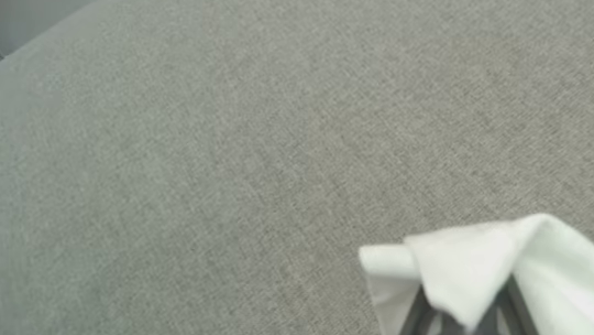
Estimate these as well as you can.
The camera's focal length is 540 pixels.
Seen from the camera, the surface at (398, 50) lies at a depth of 25.9 cm.
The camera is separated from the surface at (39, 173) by 31.6 cm.
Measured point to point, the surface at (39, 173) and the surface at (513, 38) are 24.5 cm apart.
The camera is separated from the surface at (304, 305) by 19.8 cm.
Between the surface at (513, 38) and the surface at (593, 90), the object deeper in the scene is the surface at (513, 38).
